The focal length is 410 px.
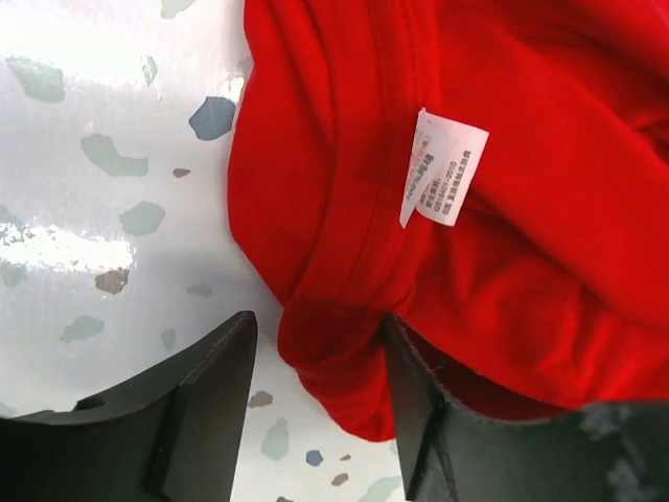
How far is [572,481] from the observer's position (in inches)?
1.56

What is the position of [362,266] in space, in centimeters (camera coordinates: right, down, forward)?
(0.7, 0.4, 13.7)

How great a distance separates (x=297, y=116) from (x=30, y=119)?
78mm

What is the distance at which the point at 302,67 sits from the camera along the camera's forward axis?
12.6 cm

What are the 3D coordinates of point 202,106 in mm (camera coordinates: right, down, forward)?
(-45, -48, 131)

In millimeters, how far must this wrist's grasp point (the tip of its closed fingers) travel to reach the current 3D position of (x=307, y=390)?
32

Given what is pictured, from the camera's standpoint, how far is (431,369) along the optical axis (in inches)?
3.62

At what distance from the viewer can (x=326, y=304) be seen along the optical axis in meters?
0.142

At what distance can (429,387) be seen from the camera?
8.3cm

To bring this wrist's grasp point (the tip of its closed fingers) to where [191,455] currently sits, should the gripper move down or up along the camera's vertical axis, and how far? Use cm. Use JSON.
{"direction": "down", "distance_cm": 1.7}

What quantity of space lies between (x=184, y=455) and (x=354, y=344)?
76 mm

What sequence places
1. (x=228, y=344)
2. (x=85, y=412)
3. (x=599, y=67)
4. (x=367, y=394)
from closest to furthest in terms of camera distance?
(x=85, y=412), (x=228, y=344), (x=599, y=67), (x=367, y=394)

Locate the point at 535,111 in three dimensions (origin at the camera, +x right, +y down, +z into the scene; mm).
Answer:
(59, -43, 122)

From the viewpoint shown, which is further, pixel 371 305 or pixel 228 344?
pixel 371 305

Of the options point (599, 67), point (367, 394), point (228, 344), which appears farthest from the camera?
point (367, 394)

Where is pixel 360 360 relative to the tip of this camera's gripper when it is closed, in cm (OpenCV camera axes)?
(1.5, 1.5, 0.5)

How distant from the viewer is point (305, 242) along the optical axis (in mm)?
145

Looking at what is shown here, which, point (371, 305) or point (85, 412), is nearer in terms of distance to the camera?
point (85, 412)

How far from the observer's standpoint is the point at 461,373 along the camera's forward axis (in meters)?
0.089

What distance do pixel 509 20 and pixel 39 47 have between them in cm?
14.4

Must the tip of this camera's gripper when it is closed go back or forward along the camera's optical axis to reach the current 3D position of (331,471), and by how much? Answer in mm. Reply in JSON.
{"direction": "forward", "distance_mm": 42}

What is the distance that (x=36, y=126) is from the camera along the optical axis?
0.388ft

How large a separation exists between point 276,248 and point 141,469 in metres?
0.090

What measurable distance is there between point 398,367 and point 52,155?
0.122m

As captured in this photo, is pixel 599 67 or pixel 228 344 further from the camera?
pixel 599 67

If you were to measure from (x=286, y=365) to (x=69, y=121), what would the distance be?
11.4cm

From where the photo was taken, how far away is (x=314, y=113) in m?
0.134
